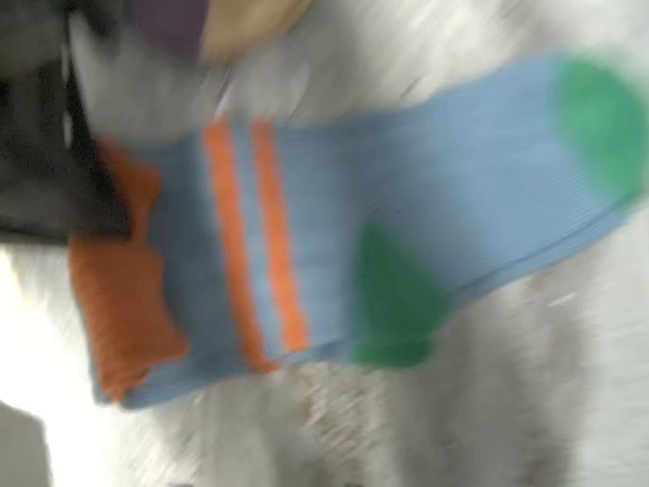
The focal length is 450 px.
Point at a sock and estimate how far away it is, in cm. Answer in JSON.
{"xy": [326, 235], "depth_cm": 19.5}
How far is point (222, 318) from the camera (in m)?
0.180
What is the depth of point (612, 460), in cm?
21.1
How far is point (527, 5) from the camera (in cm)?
24.2
